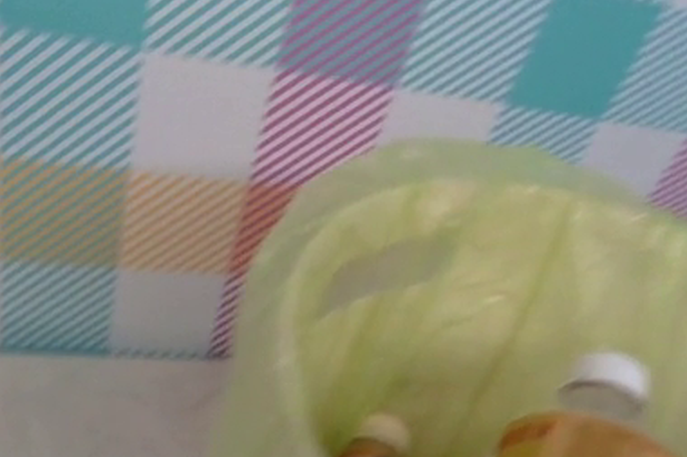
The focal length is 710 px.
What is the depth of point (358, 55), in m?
0.474
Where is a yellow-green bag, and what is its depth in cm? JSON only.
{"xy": [432, 279], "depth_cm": 32.7}
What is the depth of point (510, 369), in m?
0.372
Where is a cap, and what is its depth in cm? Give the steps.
Pixel: (619, 369)
Edge pixels: (575, 364), (650, 382)
Apparent size = √((650 − 575)² + (382 − 364)²) = 77 px
Physical size ≈ 2.9 cm
Distance from the camera = focal length × physical size / apparent size = 710 × 2.9 / 77 = 26.7 cm
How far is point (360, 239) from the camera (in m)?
0.268
